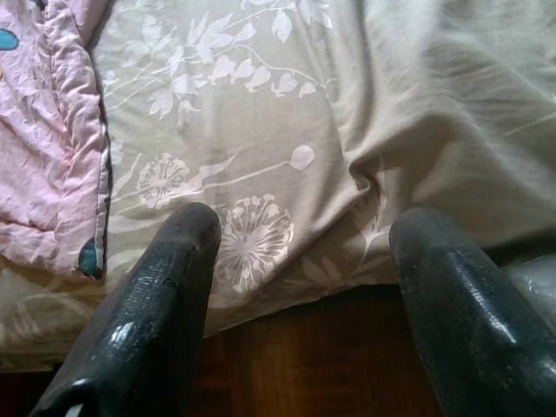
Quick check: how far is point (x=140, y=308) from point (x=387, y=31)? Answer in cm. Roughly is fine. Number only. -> 30
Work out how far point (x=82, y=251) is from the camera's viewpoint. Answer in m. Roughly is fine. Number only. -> 0.34
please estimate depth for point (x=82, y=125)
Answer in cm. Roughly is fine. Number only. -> 38
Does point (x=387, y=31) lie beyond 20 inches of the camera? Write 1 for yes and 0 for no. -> 0
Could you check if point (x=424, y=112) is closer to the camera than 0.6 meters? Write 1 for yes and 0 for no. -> 1
